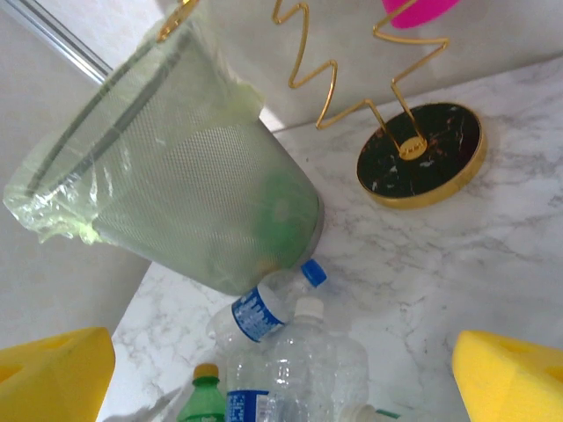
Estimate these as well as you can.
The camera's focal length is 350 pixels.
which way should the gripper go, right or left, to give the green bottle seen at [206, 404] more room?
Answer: Right
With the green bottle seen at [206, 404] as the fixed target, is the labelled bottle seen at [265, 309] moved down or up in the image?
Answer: Down
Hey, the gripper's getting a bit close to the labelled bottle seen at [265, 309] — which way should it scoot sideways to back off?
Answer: Right
